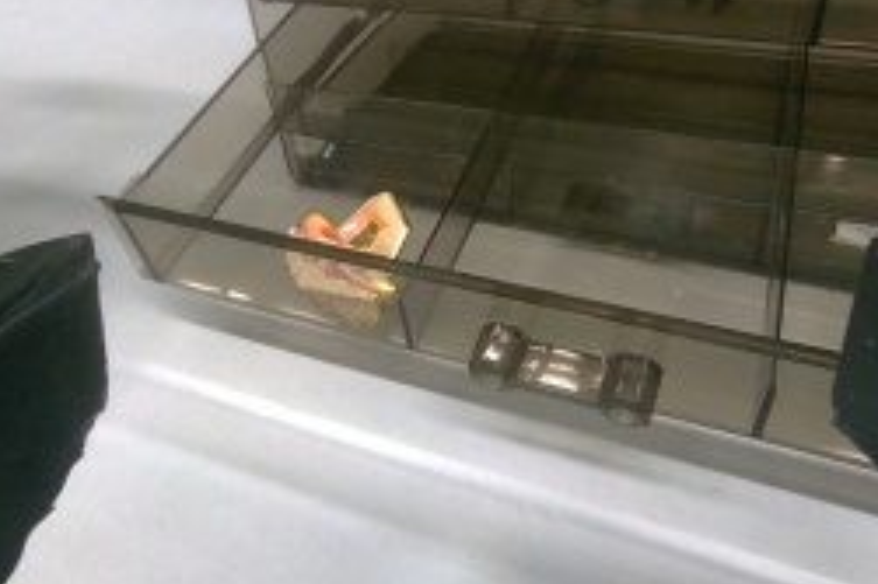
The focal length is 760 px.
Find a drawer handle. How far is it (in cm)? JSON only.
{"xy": [610, 382], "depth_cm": 13.9}
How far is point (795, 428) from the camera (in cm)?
13.7
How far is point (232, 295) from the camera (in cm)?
19.0
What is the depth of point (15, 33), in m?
0.413
